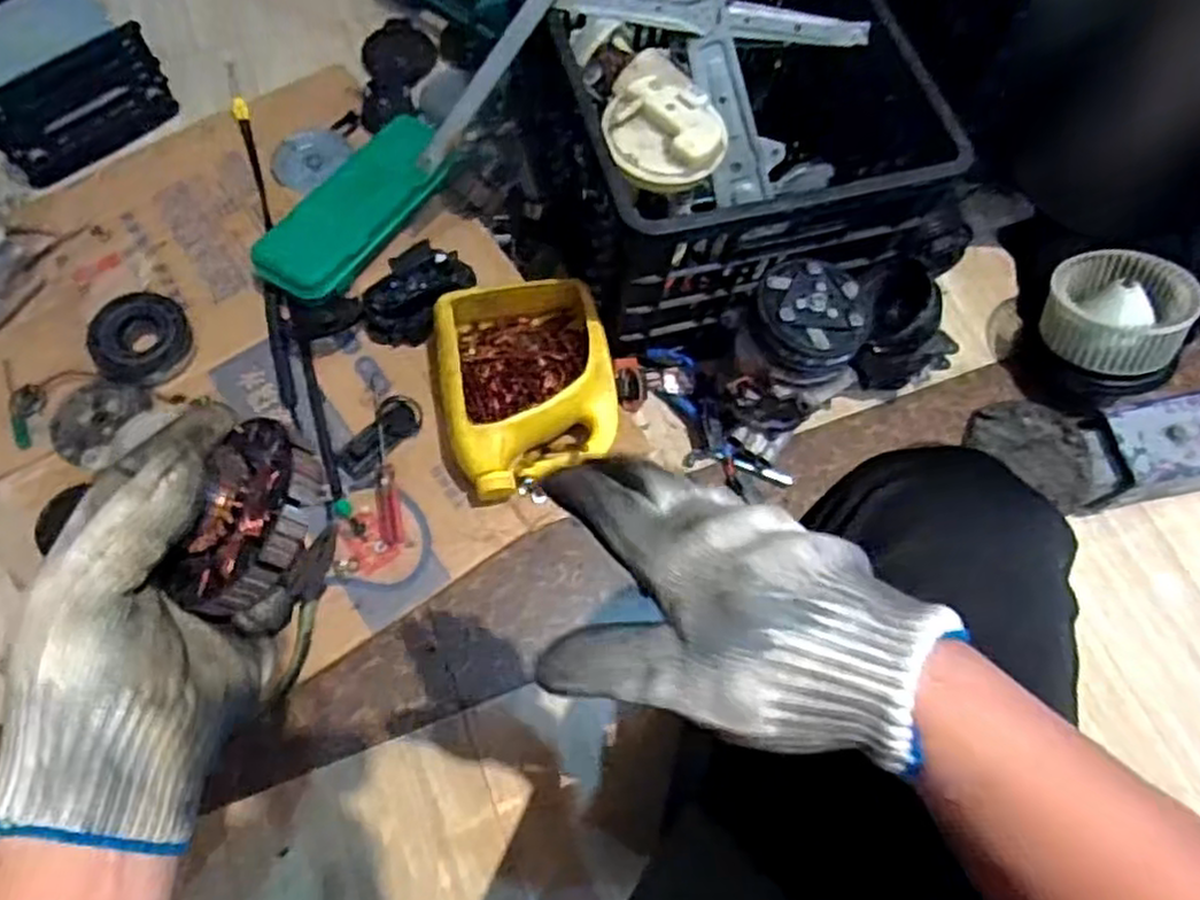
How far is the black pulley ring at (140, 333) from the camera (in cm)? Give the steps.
Edge pixels: (85, 339), (194, 339)
Actual span ≈ 12.1 cm
Span in the image = 194 - 85 = 109 px
Focal length ≈ 800 px
Distance = focal length * actual span / span in the image = 800 * 12.1 / 109 = 88.8 cm
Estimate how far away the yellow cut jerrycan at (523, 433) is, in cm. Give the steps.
Edge pixels: (508, 284), (508, 499)
Actual span ≈ 23.1 cm
Span in the image = 499 - 284 = 215 px
Distance = focal length * actual span / span in the image = 800 * 23.1 / 215 = 86.0 cm
